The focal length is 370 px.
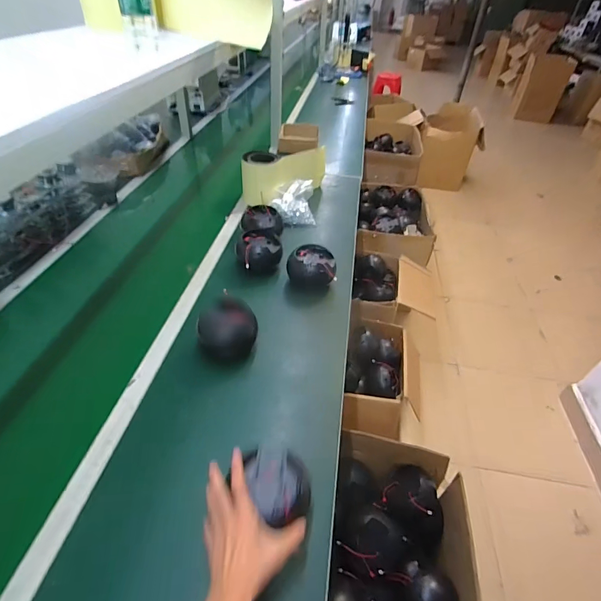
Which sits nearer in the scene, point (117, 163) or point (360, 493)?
point (360, 493)

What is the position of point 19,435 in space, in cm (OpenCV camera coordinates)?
(-56.6, 27.2, 74.1)

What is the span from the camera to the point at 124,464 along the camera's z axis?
2.113 ft

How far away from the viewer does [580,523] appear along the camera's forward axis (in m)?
1.27

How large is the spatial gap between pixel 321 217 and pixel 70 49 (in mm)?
805

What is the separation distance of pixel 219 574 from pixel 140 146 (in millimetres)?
1435

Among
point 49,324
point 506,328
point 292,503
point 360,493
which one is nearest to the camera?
point 292,503

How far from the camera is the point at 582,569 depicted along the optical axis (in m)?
1.15

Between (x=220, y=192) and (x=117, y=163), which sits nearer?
(x=117, y=163)

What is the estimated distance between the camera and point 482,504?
4.238 feet

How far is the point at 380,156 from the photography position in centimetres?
200.7

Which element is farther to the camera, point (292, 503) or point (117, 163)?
point (117, 163)

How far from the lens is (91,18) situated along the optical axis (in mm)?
956

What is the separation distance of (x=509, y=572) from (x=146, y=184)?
1.90m

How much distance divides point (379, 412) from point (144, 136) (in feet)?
4.47

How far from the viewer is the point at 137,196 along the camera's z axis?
148.0cm

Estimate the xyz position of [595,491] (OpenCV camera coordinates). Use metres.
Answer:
(1.084, 0.703, 1.352)

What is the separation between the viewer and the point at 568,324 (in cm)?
187.0

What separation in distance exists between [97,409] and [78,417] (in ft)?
0.17

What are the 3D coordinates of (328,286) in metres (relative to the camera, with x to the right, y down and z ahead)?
(0.075, -0.038, 1.006)

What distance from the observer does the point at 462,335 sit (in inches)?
79.09

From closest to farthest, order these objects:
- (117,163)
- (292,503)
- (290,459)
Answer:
(292,503), (290,459), (117,163)

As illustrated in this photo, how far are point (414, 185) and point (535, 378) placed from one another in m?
1.17
